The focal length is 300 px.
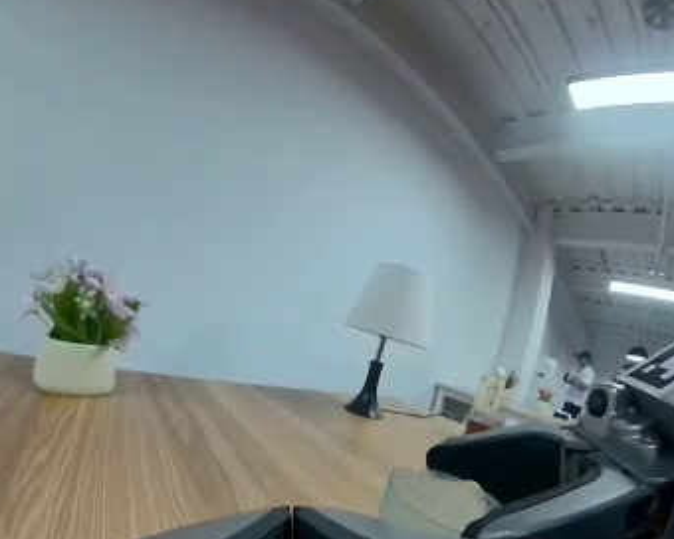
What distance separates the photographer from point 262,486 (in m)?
0.244

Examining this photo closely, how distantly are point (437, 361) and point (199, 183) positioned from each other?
163.6 centimetres

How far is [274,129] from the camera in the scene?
115.0 centimetres

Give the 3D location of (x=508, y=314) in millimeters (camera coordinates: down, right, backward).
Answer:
(331, 1515, -2483)

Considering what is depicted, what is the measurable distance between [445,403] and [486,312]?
2.511 feet

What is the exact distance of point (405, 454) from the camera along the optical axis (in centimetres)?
43.6

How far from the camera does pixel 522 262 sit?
258.7 cm

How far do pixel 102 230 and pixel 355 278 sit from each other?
3.344 ft

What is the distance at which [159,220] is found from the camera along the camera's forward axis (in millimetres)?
891

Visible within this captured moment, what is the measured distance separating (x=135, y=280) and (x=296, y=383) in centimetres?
75.2

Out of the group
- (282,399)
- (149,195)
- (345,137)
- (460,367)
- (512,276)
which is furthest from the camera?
(512,276)

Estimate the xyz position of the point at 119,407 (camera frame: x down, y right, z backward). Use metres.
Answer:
(0.183, -0.309, -0.324)

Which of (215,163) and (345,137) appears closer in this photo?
(215,163)

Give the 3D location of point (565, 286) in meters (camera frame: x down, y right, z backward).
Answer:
(0.072, 2.935, -3.462)

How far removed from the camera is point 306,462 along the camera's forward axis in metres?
0.330

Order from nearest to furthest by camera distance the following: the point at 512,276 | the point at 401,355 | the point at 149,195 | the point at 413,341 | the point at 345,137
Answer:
the point at 413,341
the point at 149,195
the point at 345,137
the point at 401,355
the point at 512,276

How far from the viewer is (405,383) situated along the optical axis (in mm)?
1624

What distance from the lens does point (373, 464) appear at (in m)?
0.372

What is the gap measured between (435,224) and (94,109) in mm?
1646

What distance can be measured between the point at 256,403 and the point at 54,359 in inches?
14.68

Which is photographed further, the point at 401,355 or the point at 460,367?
the point at 460,367

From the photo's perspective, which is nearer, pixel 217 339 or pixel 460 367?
pixel 217 339

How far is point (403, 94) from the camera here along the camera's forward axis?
1.573 m
